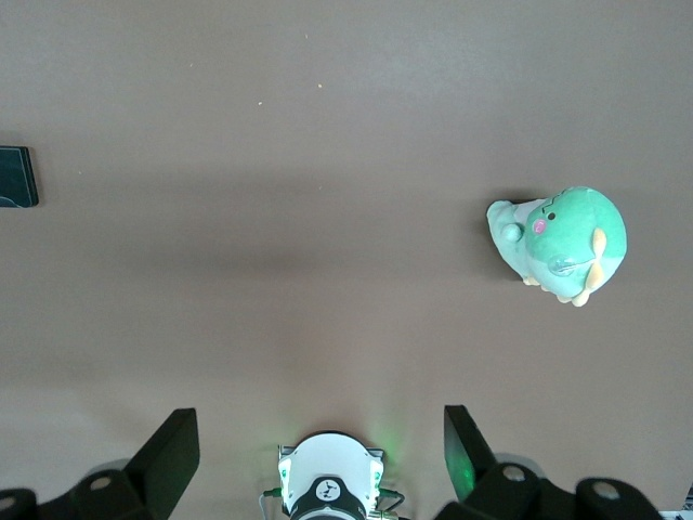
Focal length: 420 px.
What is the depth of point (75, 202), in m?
0.598
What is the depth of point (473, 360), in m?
0.685
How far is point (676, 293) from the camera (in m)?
0.643
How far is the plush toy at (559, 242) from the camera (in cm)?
47.1
